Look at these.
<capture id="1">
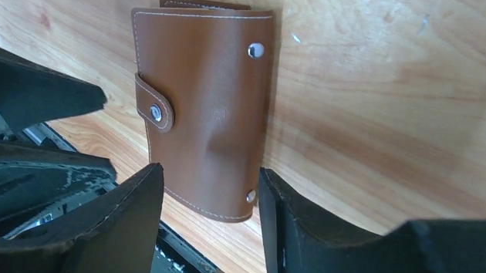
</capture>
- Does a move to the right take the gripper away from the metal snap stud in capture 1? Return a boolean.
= false
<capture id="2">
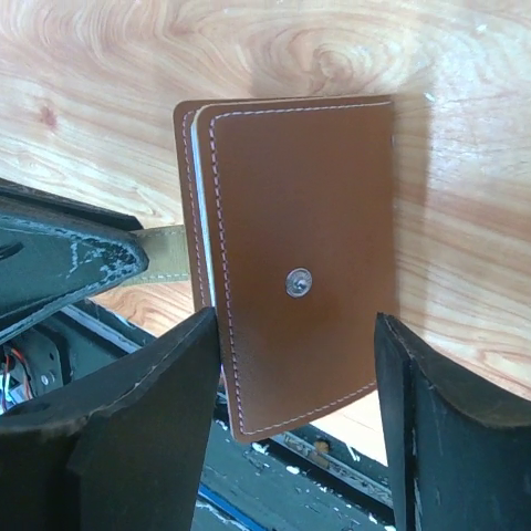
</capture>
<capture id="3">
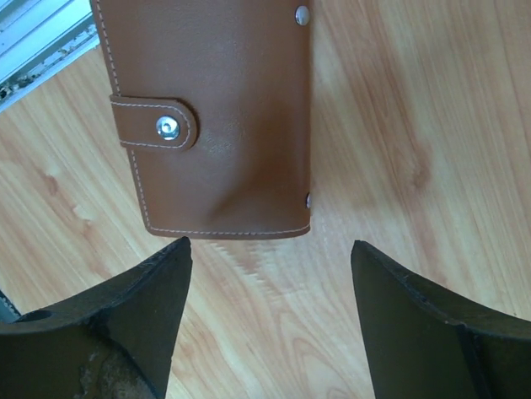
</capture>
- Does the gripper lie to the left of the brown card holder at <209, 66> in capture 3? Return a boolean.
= false
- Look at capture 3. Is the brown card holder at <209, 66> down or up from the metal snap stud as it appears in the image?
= up
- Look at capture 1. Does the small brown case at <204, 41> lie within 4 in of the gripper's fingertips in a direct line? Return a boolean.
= true
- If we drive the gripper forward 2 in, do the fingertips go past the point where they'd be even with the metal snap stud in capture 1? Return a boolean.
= true
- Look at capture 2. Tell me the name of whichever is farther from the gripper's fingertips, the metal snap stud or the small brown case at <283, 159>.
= small brown case
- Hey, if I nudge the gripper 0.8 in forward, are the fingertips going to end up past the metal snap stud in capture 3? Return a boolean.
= false
